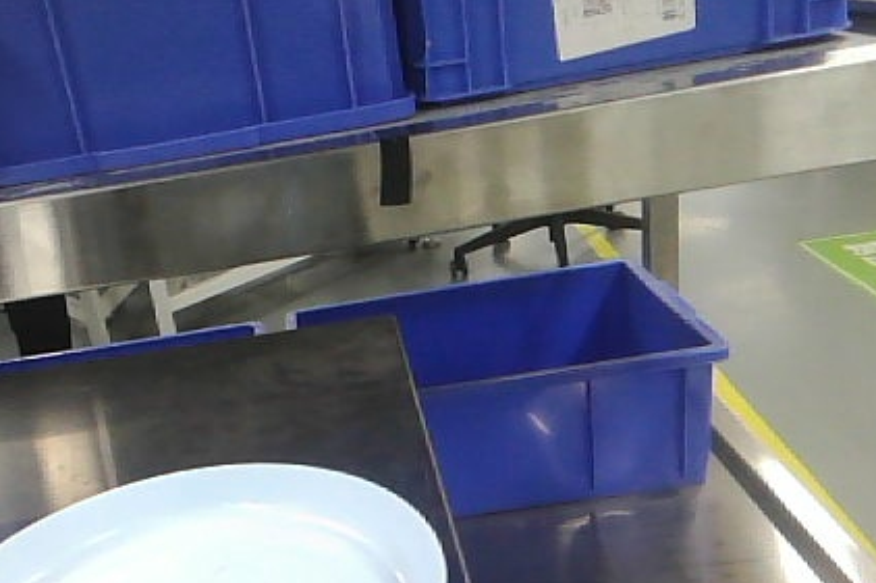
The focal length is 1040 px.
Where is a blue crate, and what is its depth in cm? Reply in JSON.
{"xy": [474, 21], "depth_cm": 73.8}
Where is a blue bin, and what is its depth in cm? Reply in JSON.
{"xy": [567, 378], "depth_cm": 110.1}
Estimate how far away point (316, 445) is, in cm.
48.9
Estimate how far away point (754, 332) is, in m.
2.168
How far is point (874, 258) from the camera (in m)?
2.228
